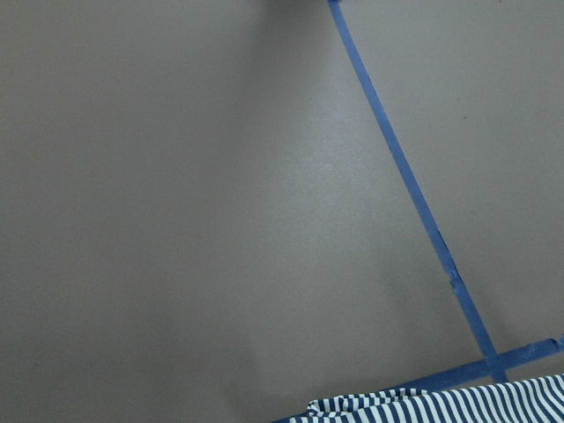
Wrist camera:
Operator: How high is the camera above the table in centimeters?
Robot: 25.8 centimetres
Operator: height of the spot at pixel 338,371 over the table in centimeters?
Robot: 0.0 centimetres
